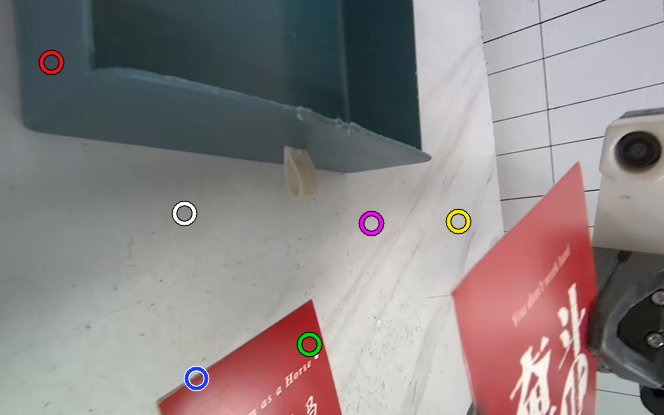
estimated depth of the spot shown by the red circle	10.8 centimetres
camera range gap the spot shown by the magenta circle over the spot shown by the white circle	12.2 centimetres
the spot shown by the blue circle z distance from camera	16.5 centimetres
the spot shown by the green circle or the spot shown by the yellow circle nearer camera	The spot shown by the green circle
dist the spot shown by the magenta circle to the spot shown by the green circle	10.8 centimetres
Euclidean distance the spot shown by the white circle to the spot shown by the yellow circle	38.4 centimetres
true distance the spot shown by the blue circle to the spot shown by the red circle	12.4 centimetres
